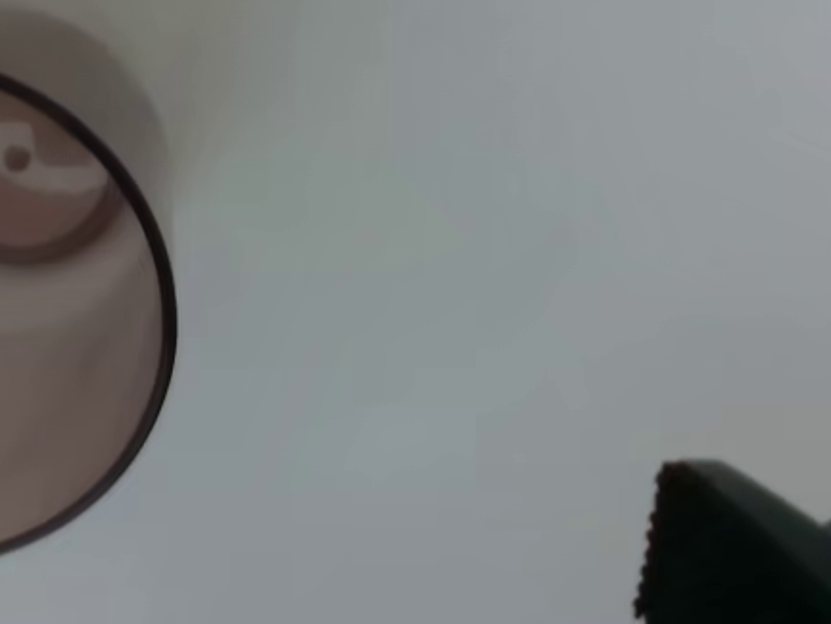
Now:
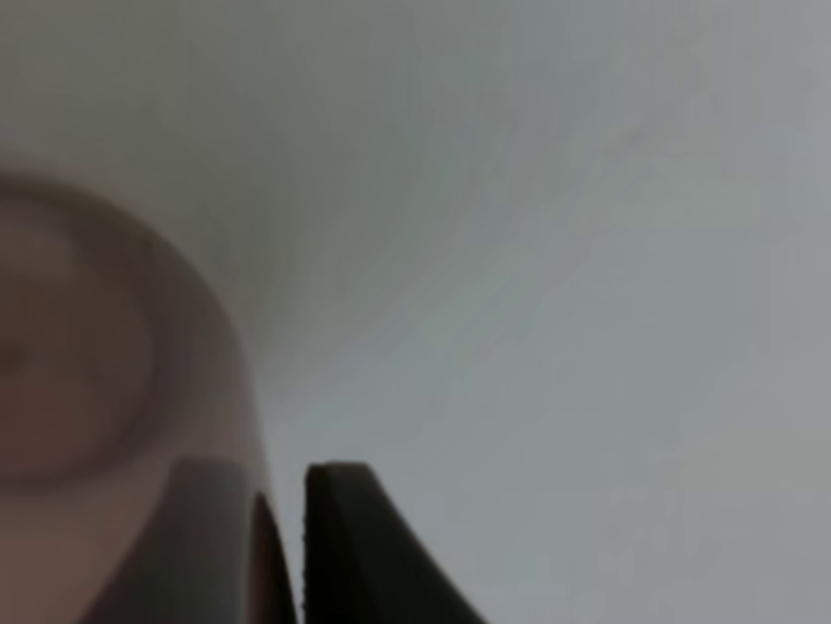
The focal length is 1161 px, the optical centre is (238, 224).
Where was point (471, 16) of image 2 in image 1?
out of view
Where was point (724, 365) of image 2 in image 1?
[510, 183]
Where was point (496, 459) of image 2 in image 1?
[367, 246]
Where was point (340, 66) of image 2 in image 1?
out of view
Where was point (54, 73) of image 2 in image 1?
out of view
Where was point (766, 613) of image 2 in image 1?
[548, 374]
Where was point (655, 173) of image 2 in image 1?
[463, 47]
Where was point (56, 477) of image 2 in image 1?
[79, 240]
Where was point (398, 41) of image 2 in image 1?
out of view
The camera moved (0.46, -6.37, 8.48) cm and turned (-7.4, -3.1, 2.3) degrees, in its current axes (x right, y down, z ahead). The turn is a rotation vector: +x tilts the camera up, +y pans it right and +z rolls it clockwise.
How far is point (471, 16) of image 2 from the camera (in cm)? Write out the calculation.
Same point in image 1: out of view, so can't triangulate
Depth by eye ≈ 14.1 cm
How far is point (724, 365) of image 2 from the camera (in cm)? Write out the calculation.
Same point in image 1: (510, 183)
Lens distortion: small
Without the rotation = (510, 183) rotated by (7.4, 3.1, -2.3) degrees = (577, 17)
Disparity in y = 17 - 365 = -348 px
Pixels from centre = 17 - 224 = -207 px
Depth = (focal length * move down - pixels from centre * move ahead) / disparity = (1161 * (-6.37) - (-207) * 8.48) / (-348) = (-7395.57 - (-1755.36)) / (-348) = -5640.21 / (-348) = 16.2 cm
